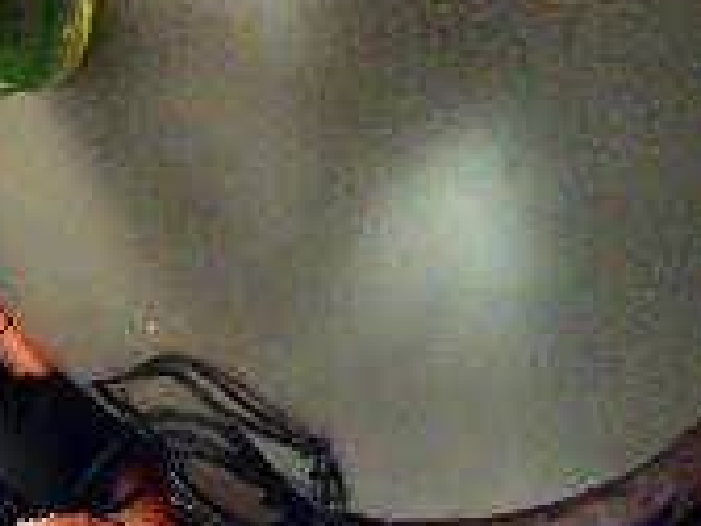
> Point column 348, row 240 and point column 310, row 427: which one is nearer to the camera?
A. point column 310, row 427
B. point column 348, row 240
B
> distance camera point column 227, row 123
A. 2.5 inches
B. 1.7 inches
A
> How far apart, point to point, are point column 352, row 373 and point column 310, row 427?
A. 1.1 inches
B. 0.8 inches
C. 1.6 inches
D. 0.5 inches
C
> What's the range from the camera to point column 352, row 373?
A. 5.9 inches
B. 3.8 inches
C. 1.6 inches
D. 2.5 inches
B
> Which is farther out, point column 206, row 123 or point column 73, row 281?
A. point column 206, row 123
B. point column 73, row 281
B
